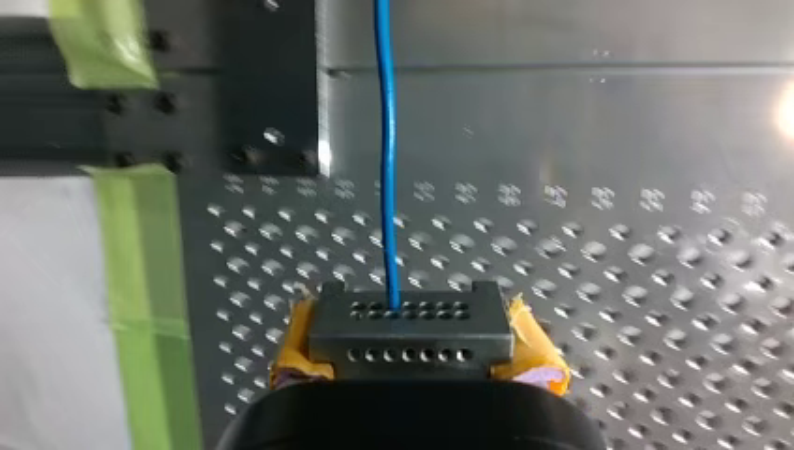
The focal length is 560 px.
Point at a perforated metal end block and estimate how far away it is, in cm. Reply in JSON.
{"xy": [439, 340], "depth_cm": 11.0}
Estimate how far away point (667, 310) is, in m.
0.26
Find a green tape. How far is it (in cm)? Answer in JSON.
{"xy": [135, 192], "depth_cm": 30.3}
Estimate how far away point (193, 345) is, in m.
0.32
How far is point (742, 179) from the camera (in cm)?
23.4
